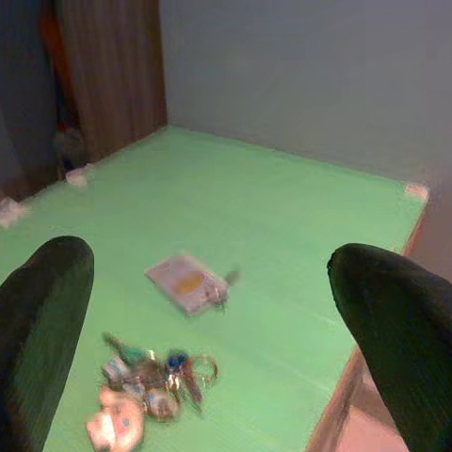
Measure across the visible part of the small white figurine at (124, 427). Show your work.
Actual span ≈ 3.5 cm
Edges: (96, 415), (142, 435)
Span in the image = √((142 - 96)² + (435 - 415)²) = 50 px
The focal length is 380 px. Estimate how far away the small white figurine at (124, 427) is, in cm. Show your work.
Depth = focal length × actual span / span in the image = 380 × 3.5 / 50 = 26.6 cm
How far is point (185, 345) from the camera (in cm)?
33.0
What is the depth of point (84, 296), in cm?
9.5
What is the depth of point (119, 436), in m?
0.26
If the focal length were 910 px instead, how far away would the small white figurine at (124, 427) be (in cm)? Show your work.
Depth = focal length × actual span / span in the image = 910 × 3.5 / 50 = 63.7 cm
